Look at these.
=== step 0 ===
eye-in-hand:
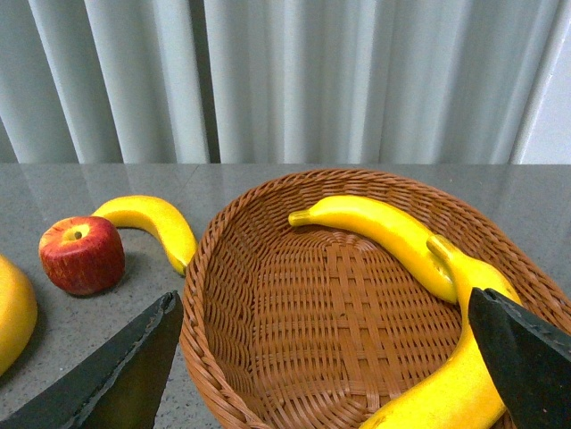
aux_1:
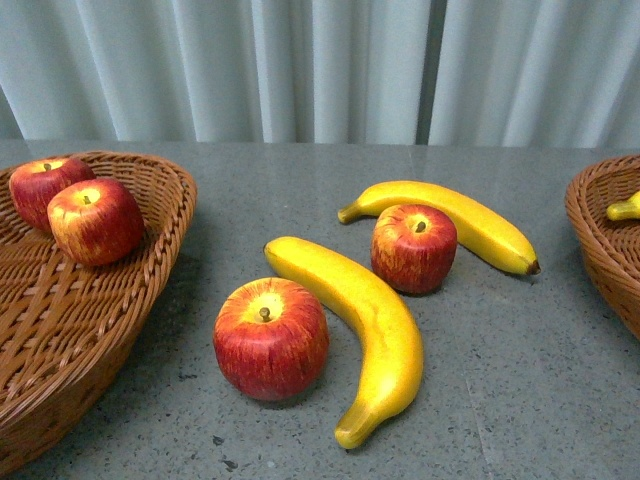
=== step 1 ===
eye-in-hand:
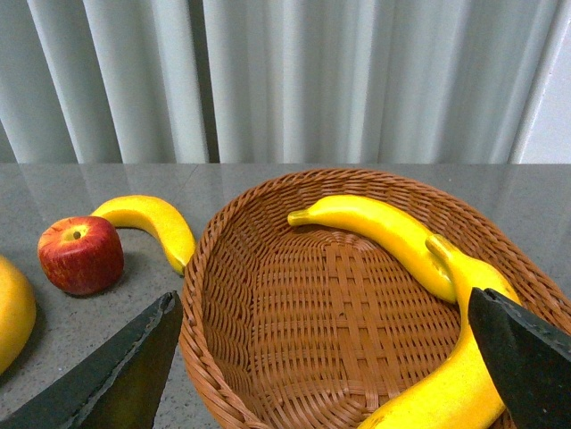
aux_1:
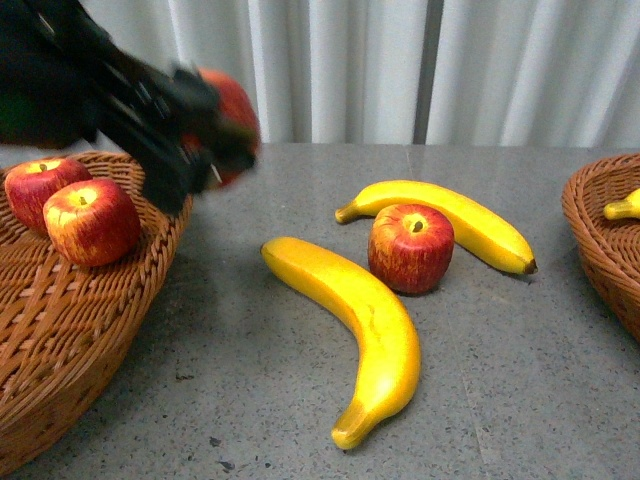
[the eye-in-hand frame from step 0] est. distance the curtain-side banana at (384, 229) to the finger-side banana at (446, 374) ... 17.5 cm.
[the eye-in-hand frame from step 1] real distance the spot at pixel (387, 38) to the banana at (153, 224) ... 44.7 cm.
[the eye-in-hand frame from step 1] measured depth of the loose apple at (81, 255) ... 30.7 cm.
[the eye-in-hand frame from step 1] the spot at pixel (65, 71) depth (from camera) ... 56.3 cm.
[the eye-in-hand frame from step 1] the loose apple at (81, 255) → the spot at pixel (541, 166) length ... 70.9 cm.
